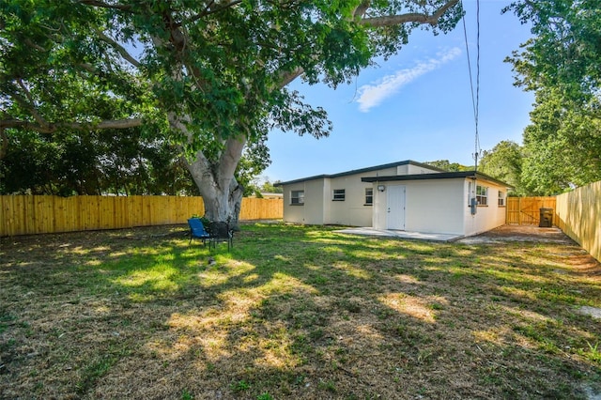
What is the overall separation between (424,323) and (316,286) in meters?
1.79

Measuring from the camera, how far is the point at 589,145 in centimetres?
1438

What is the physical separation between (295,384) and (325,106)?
8719 millimetres

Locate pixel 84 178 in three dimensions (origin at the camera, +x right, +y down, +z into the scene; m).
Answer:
(-9.93, -0.97, 13.39)

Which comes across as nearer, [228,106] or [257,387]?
[257,387]

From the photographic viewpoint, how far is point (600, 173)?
16062 millimetres

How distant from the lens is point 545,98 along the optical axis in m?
14.5

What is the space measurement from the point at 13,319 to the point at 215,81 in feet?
12.1

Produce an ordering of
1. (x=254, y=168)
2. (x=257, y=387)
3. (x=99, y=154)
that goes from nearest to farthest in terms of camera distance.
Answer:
(x=257, y=387)
(x=99, y=154)
(x=254, y=168)

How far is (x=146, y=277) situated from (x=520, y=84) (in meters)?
17.1

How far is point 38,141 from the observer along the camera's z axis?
39.1 ft

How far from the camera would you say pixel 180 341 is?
9.53ft

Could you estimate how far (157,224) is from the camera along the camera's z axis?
1564 cm

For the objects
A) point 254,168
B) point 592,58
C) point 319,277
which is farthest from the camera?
point 254,168

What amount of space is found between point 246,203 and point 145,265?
16.3 meters

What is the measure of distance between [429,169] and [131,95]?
1429 cm

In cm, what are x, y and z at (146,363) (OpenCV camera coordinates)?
(-132, 141, 250)

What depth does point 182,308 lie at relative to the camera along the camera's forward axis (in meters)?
3.79

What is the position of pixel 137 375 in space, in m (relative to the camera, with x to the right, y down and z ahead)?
(-1.31, 1.41, 2.35)

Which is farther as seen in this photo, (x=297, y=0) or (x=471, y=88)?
(x=471, y=88)

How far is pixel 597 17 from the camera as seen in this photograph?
6477 mm

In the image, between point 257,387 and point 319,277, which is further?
point 319,277

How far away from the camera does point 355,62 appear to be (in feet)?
13.0
